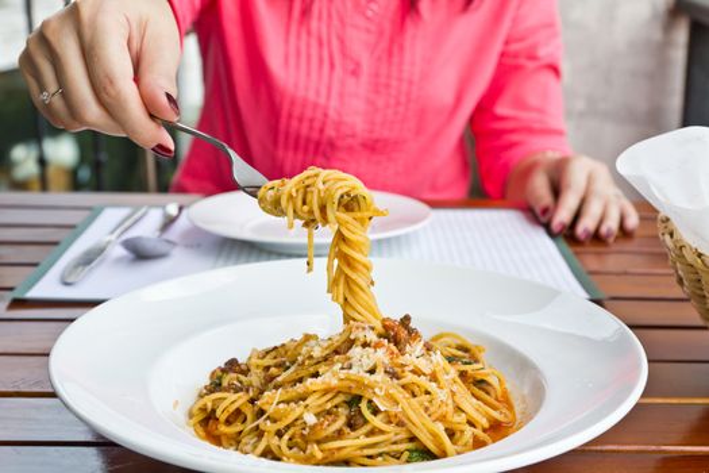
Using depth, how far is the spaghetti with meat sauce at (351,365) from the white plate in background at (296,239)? 261 mm
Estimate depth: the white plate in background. 1052 mm
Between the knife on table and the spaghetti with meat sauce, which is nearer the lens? the spaghetti with meat sauce
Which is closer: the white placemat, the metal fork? the metal fork
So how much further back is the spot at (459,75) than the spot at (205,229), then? 305 mm
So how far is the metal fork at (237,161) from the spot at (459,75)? 510 mm
